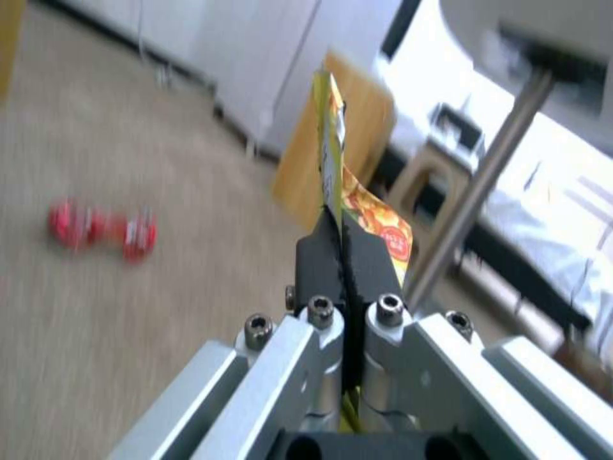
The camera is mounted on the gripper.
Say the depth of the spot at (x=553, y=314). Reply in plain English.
Along the camera's viewing axis, the spot at (x=553, y=314) is 162.7cm out.
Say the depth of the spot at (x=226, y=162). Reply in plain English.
Along the camera's viewing axis, the spot at (x=226, y=162) is 101.7cm out.
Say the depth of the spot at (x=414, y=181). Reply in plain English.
Along the camera's viewing axis, the spot at (x=414, y=181) is 159.3cm out.
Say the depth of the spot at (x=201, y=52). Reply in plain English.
Along the camera's viewing axis, the spot at (x=201, y=52) is 144.6cm out.
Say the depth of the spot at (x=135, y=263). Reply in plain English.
Along the camera's viewing axis, the spot at (x=135, y=263) is 47.0cm out.
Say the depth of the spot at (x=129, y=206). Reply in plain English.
Along the camera's viewing axis, the spot at (x=129, y=206) is 54.0cm out.
